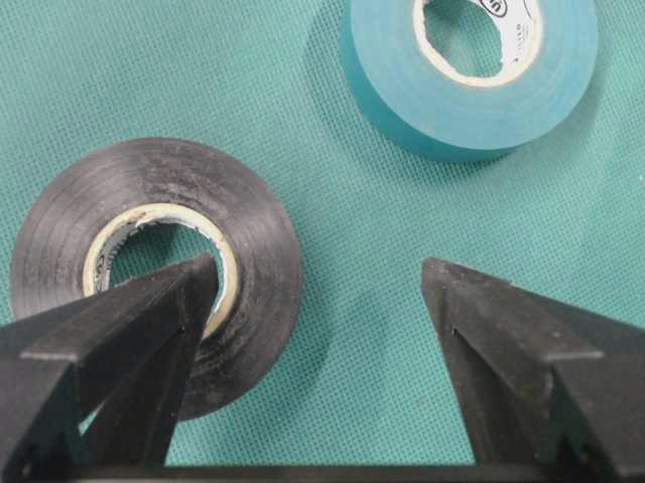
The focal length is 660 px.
Input: the depth at the black tape roll at (257,252)?
Output: 0.163 meters
Input: When you look at this picture and think about how far things are from the camera, which would you say is nearer, the teal tape roll at (454,126) or the spot at pixel (162,446)?
Output: the spot at pixel (162,446)
Input: Tell me the distance from the viewpoint to the spot at pixel (48,451).
Output: 0.081 meters
Input: Depth of the spot at pixel (462,88) from the viewer?
Output: 0.171 meters
